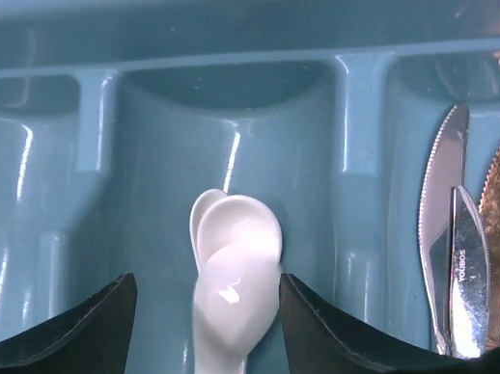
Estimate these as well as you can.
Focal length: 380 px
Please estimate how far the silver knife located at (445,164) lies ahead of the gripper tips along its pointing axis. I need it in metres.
0.061 meters
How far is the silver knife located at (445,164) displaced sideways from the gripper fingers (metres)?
Right: 0.115 meters
